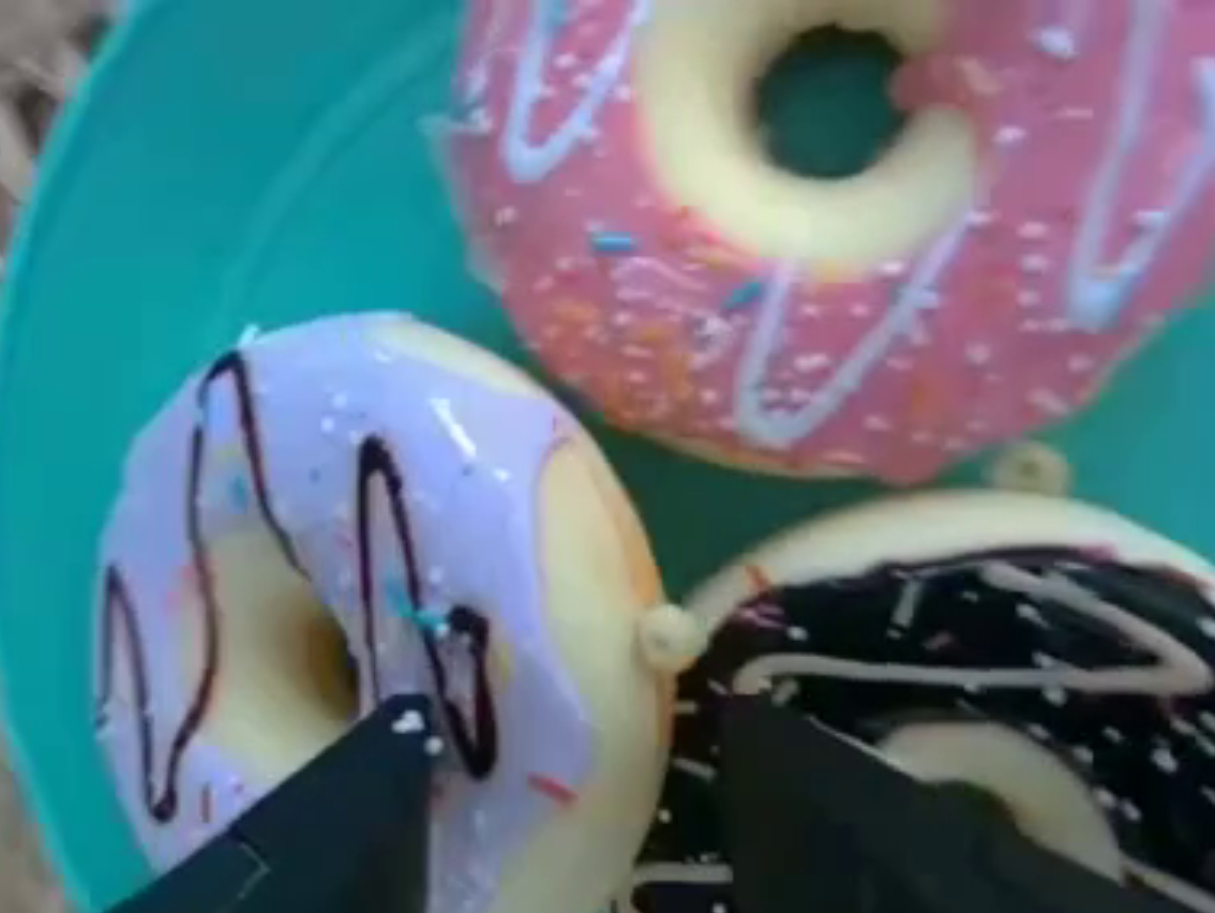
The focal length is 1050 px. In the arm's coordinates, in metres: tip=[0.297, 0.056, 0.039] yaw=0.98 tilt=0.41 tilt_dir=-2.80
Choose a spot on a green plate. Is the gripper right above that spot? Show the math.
Green plate: pixel (85, 419)
Spot straight below the gripper: (596, 750)
Gap right in the image ≈ -0.072 m
Gap up in the image ≈ 0.035 m
Image right, in the arm's axes = (cos(yaw), sin(yaw)) = (cos(0.98), sin(0.98)) = (0.557, 0.830)
Image up, in the arm's axes = (-sin(yaw), cos(yaw)) = (-0.830, 0.557)
Move = gap right × image right + gap up × image up = -0.072 × (0.557, 0.830) + 0.035 × (-0.830, 0.557) = (-0.069, -0.040) m
New position = tip + move = (0.297, 0.056) + (-0.069, -0.040) = (0.228, 0.016) m
Distance to move = √((-0.069)² + (-0.040)²) = 0.080 m
Lined up (within 0.02 m)? 0.080 ≥ 0.02, so no
